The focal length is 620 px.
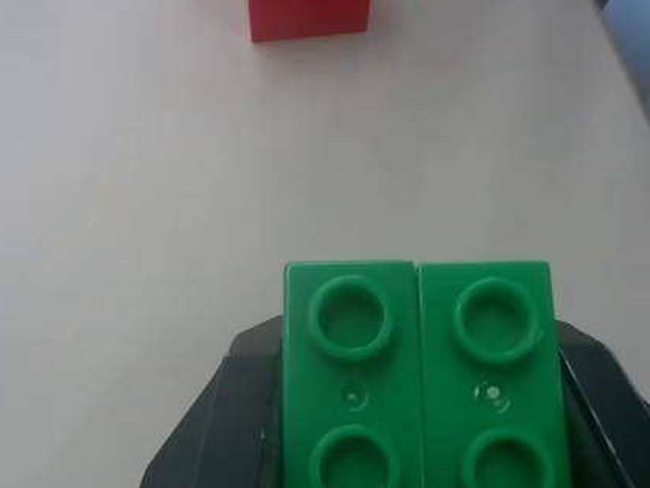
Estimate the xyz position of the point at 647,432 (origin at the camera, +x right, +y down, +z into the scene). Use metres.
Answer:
(0.035, 0.021, 0.065)

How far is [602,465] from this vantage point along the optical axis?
0.208 feet

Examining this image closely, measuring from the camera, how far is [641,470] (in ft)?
0.199

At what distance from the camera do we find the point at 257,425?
6.6cm

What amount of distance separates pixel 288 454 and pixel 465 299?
0.093 feet

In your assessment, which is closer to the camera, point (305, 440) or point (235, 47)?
point (305, 440)

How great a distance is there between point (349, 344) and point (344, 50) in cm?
10.0

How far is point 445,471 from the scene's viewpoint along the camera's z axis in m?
0.069

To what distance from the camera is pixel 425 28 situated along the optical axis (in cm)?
15.8

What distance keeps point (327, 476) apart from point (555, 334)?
1.28 inches

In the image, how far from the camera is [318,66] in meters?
0.153

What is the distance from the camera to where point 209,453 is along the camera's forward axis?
0.064m

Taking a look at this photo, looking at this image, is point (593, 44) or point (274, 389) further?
point (593, 44)

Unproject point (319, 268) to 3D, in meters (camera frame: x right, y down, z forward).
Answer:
(-0.001, 0.003, 0.079)

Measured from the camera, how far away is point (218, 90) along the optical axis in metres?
0.151

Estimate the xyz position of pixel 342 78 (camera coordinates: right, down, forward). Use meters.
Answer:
(0.004, -0.040, 0.151)

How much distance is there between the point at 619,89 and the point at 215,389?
0.130 meters

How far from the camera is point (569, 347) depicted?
79mm

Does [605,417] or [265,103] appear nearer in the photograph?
[605,417]

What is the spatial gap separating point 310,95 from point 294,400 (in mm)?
95

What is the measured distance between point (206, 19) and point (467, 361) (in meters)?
0.123
